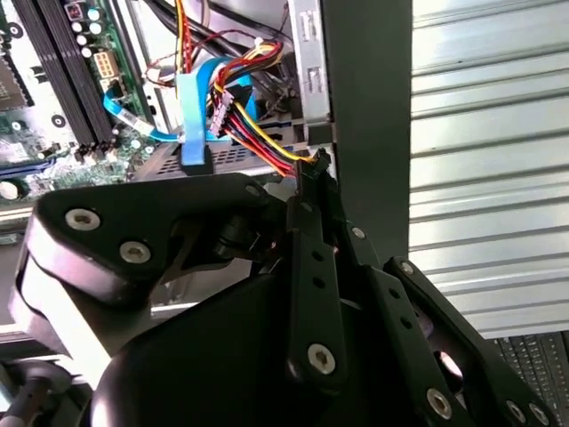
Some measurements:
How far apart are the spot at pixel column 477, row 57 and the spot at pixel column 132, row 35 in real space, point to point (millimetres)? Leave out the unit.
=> 301
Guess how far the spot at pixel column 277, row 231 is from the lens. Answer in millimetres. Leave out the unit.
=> 118
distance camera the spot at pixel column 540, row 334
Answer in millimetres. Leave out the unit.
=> 574
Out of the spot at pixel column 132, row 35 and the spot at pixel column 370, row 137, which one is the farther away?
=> spot at pixel column 132, row 35
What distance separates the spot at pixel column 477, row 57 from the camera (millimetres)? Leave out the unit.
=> 311
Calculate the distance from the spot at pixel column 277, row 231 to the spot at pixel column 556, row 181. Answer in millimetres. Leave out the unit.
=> 392
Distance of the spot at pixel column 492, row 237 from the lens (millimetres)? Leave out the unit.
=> 411
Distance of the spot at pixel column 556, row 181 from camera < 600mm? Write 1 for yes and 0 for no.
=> 1
